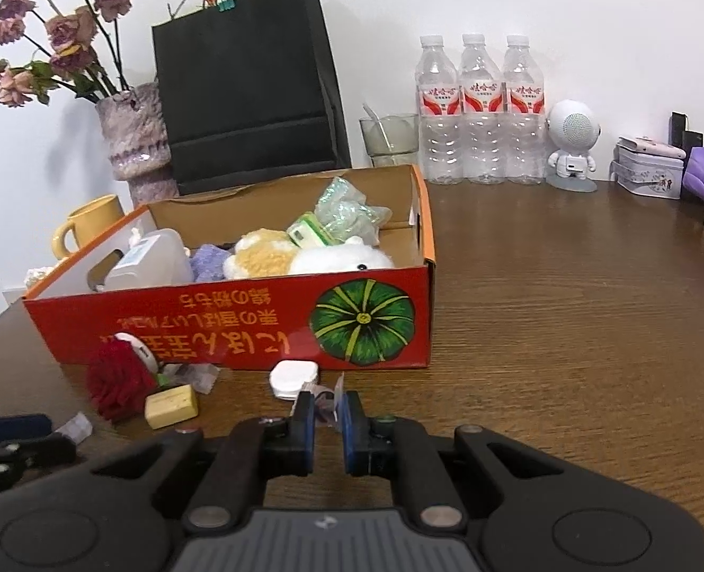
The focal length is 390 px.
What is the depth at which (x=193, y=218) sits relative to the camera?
446mm

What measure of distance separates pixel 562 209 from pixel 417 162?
21.9 centimetres

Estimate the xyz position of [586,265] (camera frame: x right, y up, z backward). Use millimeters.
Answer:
(218, 21, -320)

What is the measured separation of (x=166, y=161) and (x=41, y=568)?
641mm

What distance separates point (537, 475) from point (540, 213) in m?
0.44

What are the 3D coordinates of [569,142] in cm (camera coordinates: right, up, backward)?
(31.7, 21.0, -48.4)

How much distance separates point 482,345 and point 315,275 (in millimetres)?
122

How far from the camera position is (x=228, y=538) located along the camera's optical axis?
0.05m

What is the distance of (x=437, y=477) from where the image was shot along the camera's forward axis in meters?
0.07

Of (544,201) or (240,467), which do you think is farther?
(544,201)

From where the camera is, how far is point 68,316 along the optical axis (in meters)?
0.25

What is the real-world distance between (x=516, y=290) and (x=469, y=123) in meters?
0.32

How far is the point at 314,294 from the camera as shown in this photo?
21.2 cm

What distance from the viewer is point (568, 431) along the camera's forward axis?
17.6 centimetres

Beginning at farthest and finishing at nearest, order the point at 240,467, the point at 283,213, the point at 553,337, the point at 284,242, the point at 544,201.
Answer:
the point at 544,201, the point at 283,213, the point at 284,242, the point at 553,337, the point at 240,467

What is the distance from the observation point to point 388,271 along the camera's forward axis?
0.20m

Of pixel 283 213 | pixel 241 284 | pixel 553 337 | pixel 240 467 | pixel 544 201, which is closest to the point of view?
pixel 240 467

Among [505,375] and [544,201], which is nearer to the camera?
[505,375]

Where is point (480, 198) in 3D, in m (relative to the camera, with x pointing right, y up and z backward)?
(0.174, 0.119, -0.503)

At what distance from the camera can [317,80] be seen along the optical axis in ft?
1.49

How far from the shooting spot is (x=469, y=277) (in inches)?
12.80

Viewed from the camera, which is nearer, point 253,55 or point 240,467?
point 240,467

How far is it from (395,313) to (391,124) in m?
0.41
